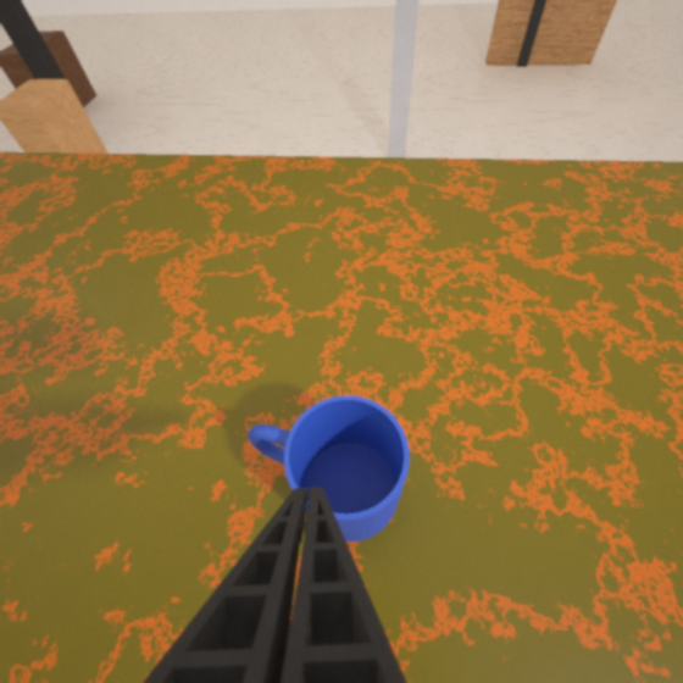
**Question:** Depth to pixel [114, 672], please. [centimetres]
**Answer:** 23 cm.

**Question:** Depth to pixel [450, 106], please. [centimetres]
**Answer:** 225 cm.

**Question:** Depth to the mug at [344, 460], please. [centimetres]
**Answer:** 29 cm.

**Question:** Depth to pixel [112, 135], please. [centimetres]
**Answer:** 224 cm.

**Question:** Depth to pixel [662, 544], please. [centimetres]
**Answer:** 25 cm.

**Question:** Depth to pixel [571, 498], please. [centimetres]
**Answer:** 27 cm.

